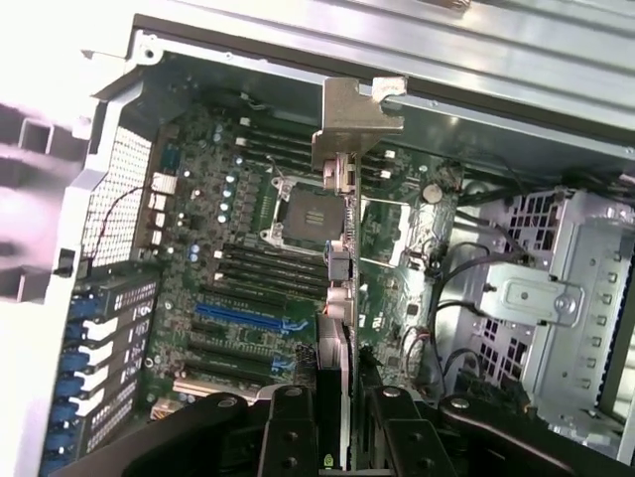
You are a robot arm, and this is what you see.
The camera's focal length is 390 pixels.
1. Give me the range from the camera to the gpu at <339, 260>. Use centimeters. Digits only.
15.0
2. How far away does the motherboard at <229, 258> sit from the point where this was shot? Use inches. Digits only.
15.7
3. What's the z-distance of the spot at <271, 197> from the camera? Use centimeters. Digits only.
40.1
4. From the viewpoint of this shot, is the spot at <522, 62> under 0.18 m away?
Nope
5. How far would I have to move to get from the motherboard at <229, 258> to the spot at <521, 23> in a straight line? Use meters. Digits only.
0.404
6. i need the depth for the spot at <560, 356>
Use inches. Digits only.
13.1
